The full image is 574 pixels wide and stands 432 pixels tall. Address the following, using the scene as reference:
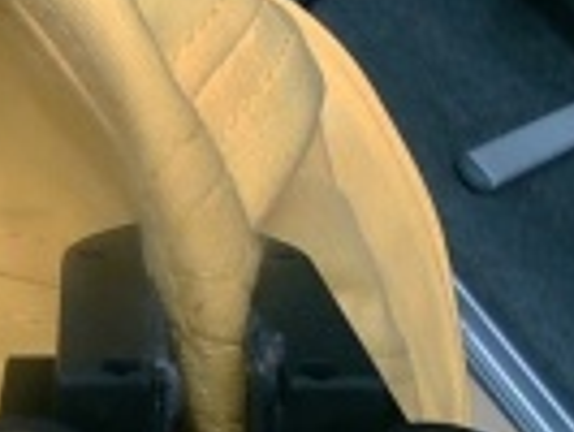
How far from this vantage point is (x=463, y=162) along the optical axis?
5.104 ft

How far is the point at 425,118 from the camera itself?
1619 millimetres

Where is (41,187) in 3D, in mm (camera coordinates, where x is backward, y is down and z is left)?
(-134, -4, 36)

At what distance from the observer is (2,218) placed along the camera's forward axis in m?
0.136

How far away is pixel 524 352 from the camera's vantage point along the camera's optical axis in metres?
1.422

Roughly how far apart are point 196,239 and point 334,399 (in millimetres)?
23

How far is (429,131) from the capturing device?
1607 millimetres

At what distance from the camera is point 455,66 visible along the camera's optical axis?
1.725 m

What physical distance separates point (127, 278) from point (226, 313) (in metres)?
0.011

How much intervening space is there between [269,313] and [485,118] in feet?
5.353

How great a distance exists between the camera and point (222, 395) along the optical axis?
0.091m

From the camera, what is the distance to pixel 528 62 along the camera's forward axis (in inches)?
71.51

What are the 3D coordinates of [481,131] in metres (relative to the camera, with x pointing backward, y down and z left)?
(-1.658, -0.136, -0.307)

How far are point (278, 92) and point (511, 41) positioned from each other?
69.78 inches

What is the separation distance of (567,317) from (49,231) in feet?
4.714

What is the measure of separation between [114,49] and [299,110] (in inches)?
1.71

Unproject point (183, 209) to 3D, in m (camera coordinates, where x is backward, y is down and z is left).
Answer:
(-0.093, -0.001, 0.010)

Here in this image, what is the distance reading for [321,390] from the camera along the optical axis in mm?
79
